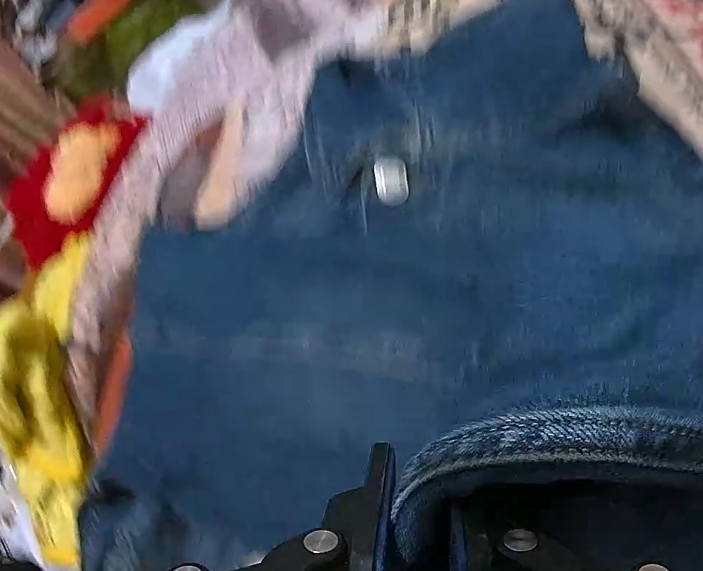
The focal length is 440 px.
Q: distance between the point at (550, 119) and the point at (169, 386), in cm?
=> Approx. 28.4 centimeters.
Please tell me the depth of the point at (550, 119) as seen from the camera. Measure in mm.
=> Approx. 191 millimeters.
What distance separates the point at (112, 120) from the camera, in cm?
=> Approx. 59.4 centimeters.
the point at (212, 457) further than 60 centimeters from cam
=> No.
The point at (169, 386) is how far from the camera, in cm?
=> Approx. 28.5 centimeters.
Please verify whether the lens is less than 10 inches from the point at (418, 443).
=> Yes.
